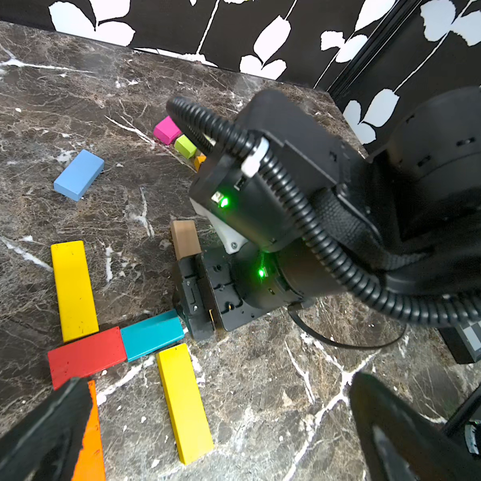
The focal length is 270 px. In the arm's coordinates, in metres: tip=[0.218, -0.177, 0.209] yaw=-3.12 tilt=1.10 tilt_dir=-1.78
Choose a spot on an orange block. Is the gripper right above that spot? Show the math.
Orange block: at (93, 449)
Spot straight below the gripper: (127, 409)
Gap right in the image ≈ -0.025 m
Gap up in the image ≈ -0.026 m
Image right, in the arm's axes = (cos(yaw), sin(yaw)) = (cos(-3.12), sin(-3.12)) = (-1.000, -0.022)
Image up, in the arm's axes = (-sin(yaw), cos(yaw)) = (0.022, -1.000)
Move = gap right × image right + gap up × image up = -0.025 × (-1.000, -0.022) + (-0.026) × (0.022, -1.000) = (0.024, 0.027) m
Goal = tip + move = (0.218, -0.177) + (0.024, 0.027) = (0.242, -0.150) m
Length of the move = √(0.024² + 0.027²) = 0.036 m
Lined up (within 0.02 m)? 0.036 ≥ 0.02, so no
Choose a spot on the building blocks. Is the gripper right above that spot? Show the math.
Building blocks: at (97, 353)
Spot straight below the gripper: (127, 409)
Gap right in the image ≈ -0.036 m
Gap up in the image ≈ 0.040 m
Image right, in the arm's axes = (cos(yaw), sin(yaw)) = (cos(-3.12), sin(-3.12)) = (-1.000, -0.022)
Image up, in the arm's axes = (-sin(yaw), cos(yaw)) = (0.022, -1.000)
Move = gap right × image right + gap up × image up = -0.036 × (-1.000, -0.022) + 0.040 × (0.022, -1.000) = (0.037, -0.039) m
Goal = tip + move = (0.218, -0.177) + (0.037, -0.039) = (0.255, -0.216) m
Length of the move = √(0.037² + (-0.039)²) = 0.054 m
Lined up (within 0.02 m)? 0.054 ≥ 0.02, so no
